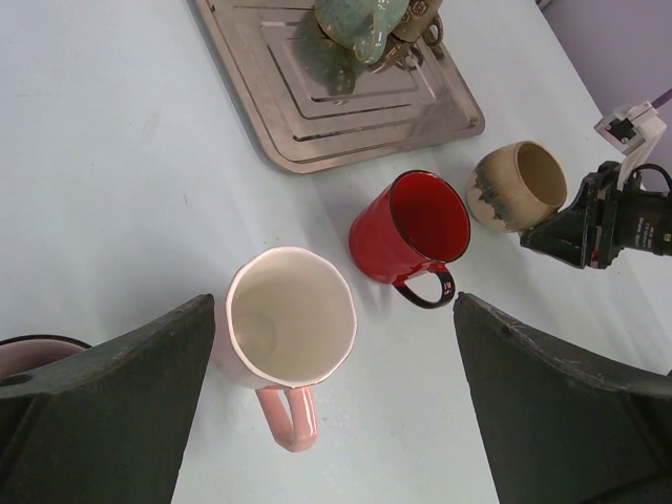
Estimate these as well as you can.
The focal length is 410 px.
Looking at the image, the tray at <322, 110> is positioned relative to the green mug at <360, 25> in this vertical direction: down.
The vertical direction in the picture that takes the green mug at <360, 25> to the red mug at <402, 244> is down.
